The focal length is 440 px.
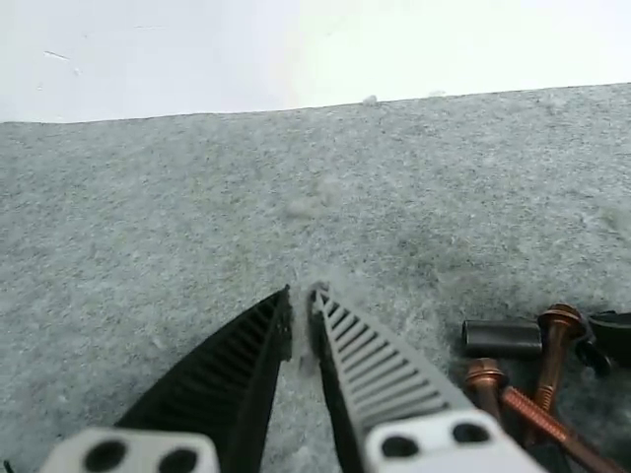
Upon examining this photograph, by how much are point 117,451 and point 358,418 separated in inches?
1.62

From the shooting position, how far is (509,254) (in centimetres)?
27.0

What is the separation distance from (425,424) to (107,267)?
0.942 feet

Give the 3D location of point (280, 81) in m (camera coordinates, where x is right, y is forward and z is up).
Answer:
(-0.035, 0.442, 0.156)

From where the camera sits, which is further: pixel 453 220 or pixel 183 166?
pixel 183 166

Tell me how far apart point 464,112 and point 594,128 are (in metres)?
0.103

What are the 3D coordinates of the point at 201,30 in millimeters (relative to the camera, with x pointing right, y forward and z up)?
(-107, 417, 195)

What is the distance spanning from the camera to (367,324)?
0.372 ft

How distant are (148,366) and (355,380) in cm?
18.7

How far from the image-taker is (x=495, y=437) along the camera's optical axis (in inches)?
2.88

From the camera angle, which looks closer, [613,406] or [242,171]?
[613,406]

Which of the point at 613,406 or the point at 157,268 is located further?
the point at 157,268

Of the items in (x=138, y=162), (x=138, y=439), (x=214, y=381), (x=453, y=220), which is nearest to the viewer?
(x=138, y=439)

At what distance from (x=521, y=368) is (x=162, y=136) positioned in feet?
1.246

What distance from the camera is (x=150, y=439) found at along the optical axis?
0.236 ft

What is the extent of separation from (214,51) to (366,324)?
0.392 meters

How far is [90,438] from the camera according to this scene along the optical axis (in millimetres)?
72

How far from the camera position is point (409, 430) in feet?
0.246

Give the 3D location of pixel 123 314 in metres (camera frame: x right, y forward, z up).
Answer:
(-0.119, 0.276, -0.047)

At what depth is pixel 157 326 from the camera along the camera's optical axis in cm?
26.5

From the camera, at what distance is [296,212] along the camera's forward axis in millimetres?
329

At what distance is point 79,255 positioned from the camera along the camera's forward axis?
0.325 metres

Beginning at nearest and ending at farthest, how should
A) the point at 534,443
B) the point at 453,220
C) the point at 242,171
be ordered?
the point at 534,443
the point at 453,220
the point at 242,171
